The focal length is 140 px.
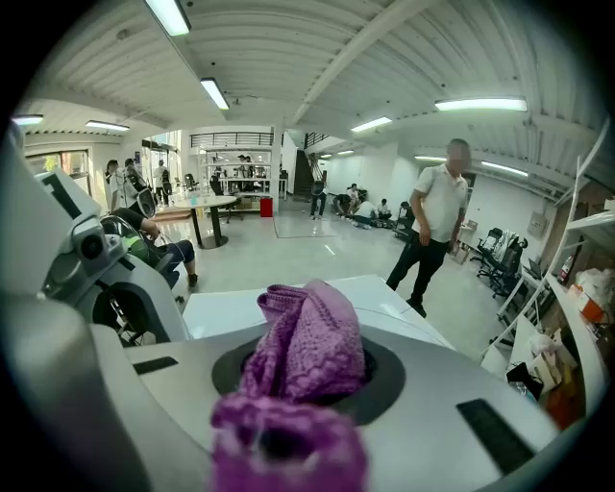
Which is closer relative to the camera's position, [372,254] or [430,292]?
[430,292]

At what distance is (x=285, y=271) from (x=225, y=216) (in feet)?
9.824

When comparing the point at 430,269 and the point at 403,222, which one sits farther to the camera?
the point at 403,222

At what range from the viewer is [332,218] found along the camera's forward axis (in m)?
4.461

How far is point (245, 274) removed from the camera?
1.764 metres

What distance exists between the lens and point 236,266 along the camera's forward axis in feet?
6.156

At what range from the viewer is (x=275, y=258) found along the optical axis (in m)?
2.174

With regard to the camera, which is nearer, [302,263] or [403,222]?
[302,263]

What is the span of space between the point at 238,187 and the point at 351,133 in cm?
398.0

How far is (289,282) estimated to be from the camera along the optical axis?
1.744 metres

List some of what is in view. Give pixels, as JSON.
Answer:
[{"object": "bunched cloth", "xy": [307, 351]}]

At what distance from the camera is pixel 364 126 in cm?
250.1

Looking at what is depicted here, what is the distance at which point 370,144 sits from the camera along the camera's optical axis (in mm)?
4253

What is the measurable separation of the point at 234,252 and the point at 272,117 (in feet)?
12.908

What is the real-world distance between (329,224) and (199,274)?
3162mm

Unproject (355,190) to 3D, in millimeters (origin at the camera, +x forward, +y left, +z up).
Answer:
(5035, -1611, 2110)

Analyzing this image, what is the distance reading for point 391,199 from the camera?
4.572m

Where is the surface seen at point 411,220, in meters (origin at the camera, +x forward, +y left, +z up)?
(3.424, -2.708, 0.733)
